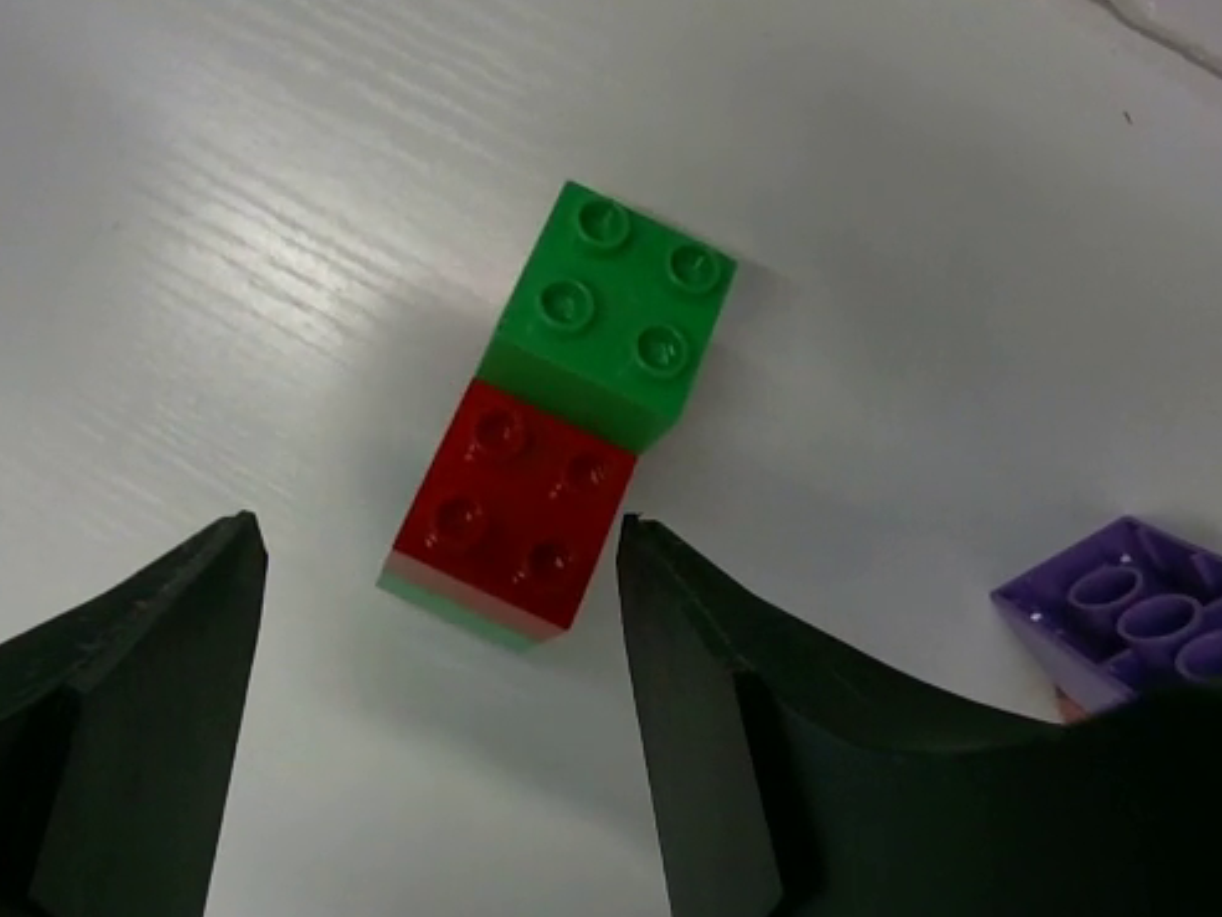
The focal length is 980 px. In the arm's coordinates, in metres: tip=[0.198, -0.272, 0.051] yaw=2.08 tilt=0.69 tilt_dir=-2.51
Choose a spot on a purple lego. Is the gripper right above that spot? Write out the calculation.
Purple lego: pixel (1128, 612)
Going straight down, the gripper lands at: (450, 524)
Offset right in the picture ≈ 0.118 m
Offset up in the picture ≈ -0.019 m
Picture right, in the arm's axes = (cos(yaw), sin(yaw)) = (cos(2.08), sin(2.08)) = (-0.487, 0.873)
Picture up, in the arm's axes = (-sin(yaw), cos(yaw)) = (-0.873, -0.487)
Move = offset right * picture right + offset up * picture up = 0.118 * (-0.487, 0.873) + (-0.019) * (-0.873, -0.487) = (-0.041, 0.112) m
Goal = tip + move = (0.198, -0.272) + (-0.041, 0.112) = (0.157, -0.160) m
Distance to move = sqrt((-0.041)^2 + 0.112^2) = 0.119 m
Lined up (within 0.02 m)? 0.119 >= 0.02, so no
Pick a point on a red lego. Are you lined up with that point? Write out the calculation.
Red lego: pixel (520, 493)
Going straight down, the gripper lands at: (450, 524)
Offset right in the picture ≈ 0.011 m
Offset up in the picture ≈ 0.004 m
Picture right, in the arm's axes = (cos(yaw), sin(yaw)) = (cos(2.08), sin(2.08)) = (-0.487, 0.873)
Picture up, in the arm's axes = (-sin(yaw), cos(yaw)) = (-0.873, -0.487)
Move = offset right * picture right + offset up * picture up = 0.011 * (-0.487, 0.873) + 0.004 * (-0.873, -0.487) = (-0.009, 0.008) m
Goal = tip + move = (0.198, -0.272) + (-0.009, 0.008) = (0.189, -0.264) m
Distance to move = sqrt((-0.009)^2 + 0.008^2) = 0.012 m
Lined up (within 0.02 m)? 0.012 < 0.02, so yes
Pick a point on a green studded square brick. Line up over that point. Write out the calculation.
Green studded square brick: pixel (609, 319)
Going straight down, the gripper lands at: (450, 524)
Offset right in the picture ≈ 0.026 m
Offset up in the picture ≈ 0.034 m
Picture right, in the arm's axes = (cos(yaw), sin(yaw)) = (cos(2.08), sin(2.08)) = (-0.487, 0.873)
Picture up, in the arm's axes = (-sin(yaw), cos(yaw)) = (-0.873, -0.487)
Move = offset right * picture right + offset up * picture up = 0.026 * (-0.487, 0.873) + 0.034 * (-0.873, -0.487) = (-0.042, 0.006) m
Goal = tip + move = (0.198, -0.272) + (-0.042, 0.006) = (0.156, -0.266) m
Distance to move = sqrt((-0.042)^2 + 0.006^2) = 0.042 m
Lined up already (within 0.02 m)? 0.042 >= 0.02, so no
